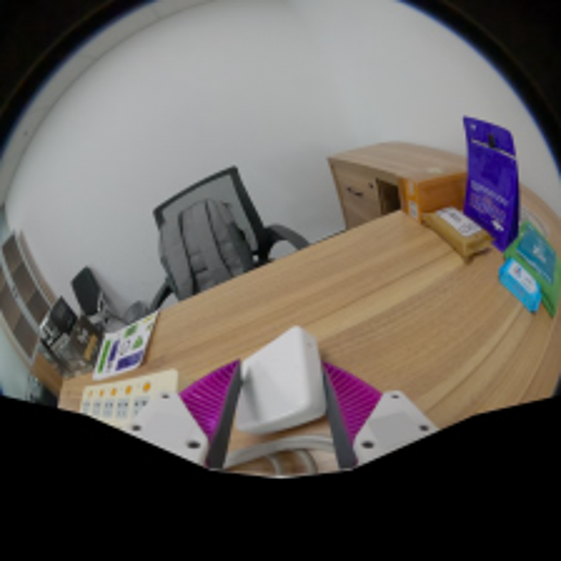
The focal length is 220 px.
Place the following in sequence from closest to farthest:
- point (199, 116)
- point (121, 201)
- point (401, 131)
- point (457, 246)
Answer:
point (457, 246)
point (401, 131)
point (199, 116)
point (121, 201)

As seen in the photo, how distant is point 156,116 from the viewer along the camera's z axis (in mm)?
869

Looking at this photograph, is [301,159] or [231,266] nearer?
[231,266]

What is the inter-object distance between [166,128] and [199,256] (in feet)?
3.15

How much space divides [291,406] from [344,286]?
18.0 centimetres

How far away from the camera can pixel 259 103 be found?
1009mm

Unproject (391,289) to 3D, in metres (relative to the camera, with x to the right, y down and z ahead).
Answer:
(0.130, 0.011, 0.234)

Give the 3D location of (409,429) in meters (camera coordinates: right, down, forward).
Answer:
(0.054, 0.063, 0.062)

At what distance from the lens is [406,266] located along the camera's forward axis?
25.0cm

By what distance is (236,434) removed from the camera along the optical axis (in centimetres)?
16.4

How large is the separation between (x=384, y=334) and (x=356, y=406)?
0.12m

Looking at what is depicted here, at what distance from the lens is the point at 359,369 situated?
0.588 ft

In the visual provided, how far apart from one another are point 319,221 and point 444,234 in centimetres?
134.6

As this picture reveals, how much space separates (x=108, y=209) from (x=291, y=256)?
1.47m

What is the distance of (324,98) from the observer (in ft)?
3.46

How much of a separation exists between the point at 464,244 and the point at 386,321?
0.15 m

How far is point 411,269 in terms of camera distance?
0.798ft

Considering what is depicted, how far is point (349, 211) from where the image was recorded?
1.04 m

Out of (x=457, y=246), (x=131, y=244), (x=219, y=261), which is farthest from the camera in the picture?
(x=131, y=244)

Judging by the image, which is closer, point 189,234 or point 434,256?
point 434,256

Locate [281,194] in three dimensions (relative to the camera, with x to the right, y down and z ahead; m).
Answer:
(0.006, -0.568, 1.381)

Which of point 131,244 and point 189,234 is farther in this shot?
point 131,244

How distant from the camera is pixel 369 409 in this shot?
8.7 centimetres
